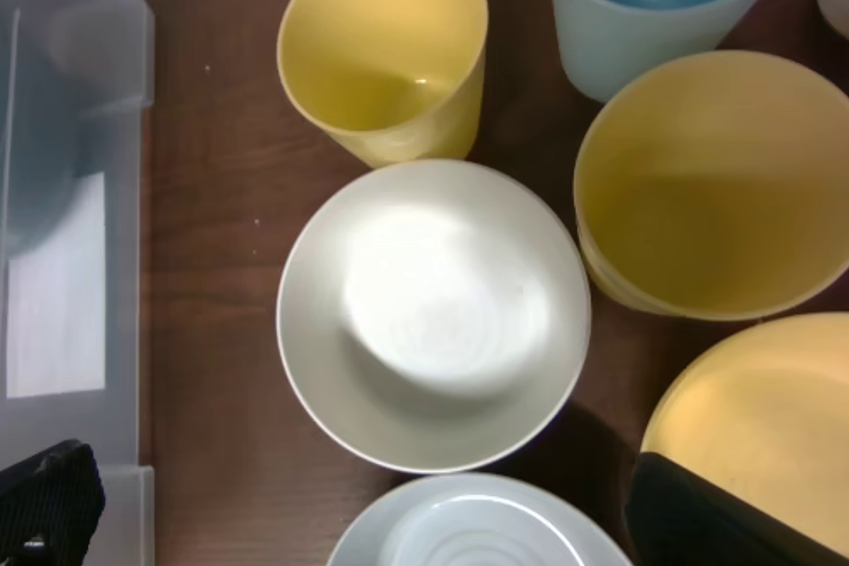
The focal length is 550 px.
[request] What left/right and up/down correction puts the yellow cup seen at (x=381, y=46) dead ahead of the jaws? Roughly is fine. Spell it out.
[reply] one centimetre to the right, seven centimetres up
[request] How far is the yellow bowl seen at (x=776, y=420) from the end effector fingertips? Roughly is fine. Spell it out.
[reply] twenty centimetres
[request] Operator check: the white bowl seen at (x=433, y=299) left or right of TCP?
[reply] right
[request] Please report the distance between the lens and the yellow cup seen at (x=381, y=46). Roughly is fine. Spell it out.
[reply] twenty-four centimetres
